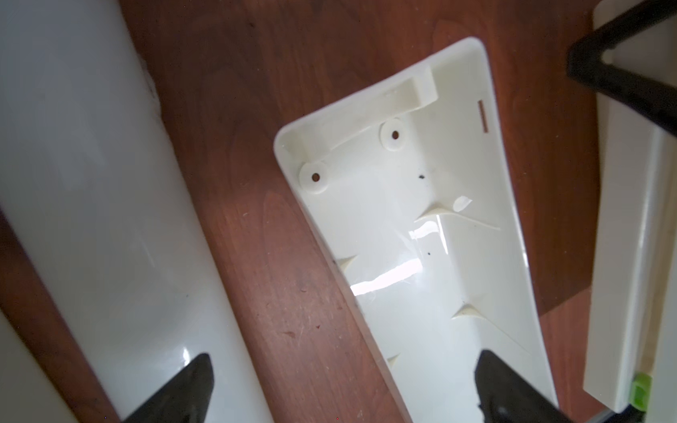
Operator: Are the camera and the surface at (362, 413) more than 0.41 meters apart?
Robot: nope
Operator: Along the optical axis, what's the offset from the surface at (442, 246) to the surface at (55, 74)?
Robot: -0.101 meters
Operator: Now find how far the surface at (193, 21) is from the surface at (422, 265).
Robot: 0.188 meters
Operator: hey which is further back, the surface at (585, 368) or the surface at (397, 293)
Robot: the surface at (585, 368)
